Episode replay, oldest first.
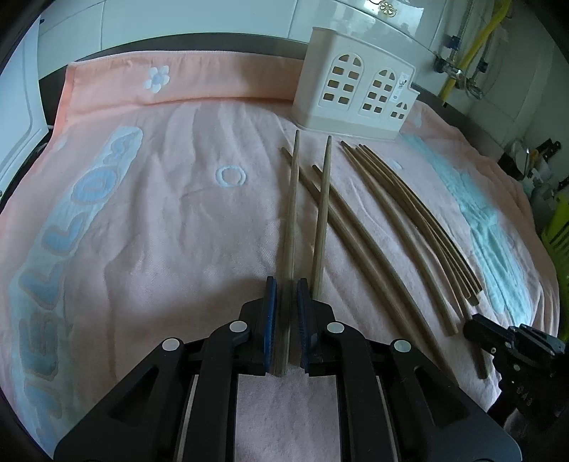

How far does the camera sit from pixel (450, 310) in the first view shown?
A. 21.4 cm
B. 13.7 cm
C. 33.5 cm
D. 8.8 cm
B
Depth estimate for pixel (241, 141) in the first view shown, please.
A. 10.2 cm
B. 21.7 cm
B
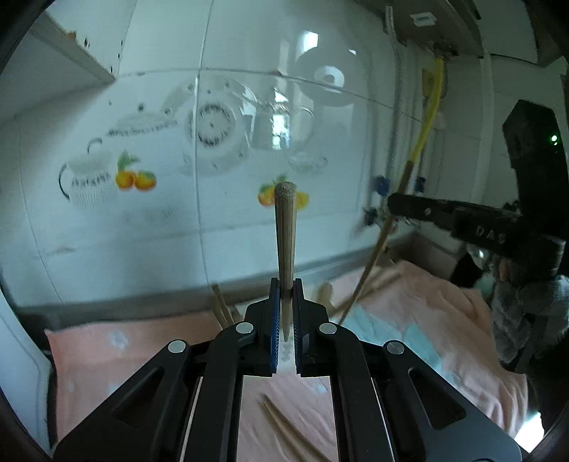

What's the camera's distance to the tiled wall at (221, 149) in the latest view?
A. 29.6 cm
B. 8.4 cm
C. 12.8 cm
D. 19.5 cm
A
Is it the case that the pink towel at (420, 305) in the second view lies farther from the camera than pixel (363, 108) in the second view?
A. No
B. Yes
B
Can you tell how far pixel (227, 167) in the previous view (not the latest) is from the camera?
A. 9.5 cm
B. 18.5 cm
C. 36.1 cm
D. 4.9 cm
B
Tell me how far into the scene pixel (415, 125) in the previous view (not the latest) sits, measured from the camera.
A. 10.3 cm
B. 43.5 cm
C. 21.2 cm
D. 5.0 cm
B
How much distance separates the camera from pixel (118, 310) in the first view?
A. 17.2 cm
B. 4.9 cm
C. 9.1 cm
C
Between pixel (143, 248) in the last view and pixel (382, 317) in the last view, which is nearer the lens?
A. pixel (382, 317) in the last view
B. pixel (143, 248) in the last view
B
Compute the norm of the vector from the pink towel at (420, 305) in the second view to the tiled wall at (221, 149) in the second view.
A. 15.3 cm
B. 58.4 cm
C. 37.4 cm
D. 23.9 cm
B
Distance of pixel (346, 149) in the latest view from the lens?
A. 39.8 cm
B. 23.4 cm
A
